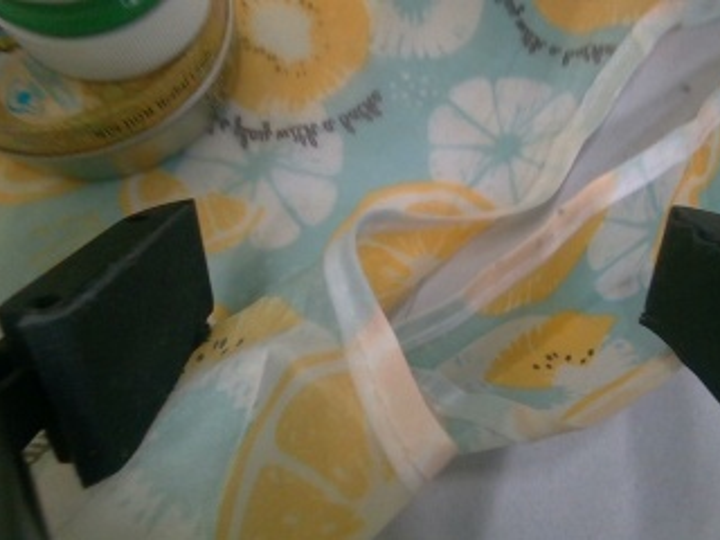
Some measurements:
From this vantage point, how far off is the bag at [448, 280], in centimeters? 11.5 cm
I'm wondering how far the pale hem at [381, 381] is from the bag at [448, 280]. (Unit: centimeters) 4.3 cm
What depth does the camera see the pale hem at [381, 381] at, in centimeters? 7.8 cm
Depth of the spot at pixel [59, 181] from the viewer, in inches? 4.7 in
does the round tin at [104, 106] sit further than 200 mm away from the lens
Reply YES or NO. NO
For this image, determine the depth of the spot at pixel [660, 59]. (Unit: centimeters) 13.0 cm
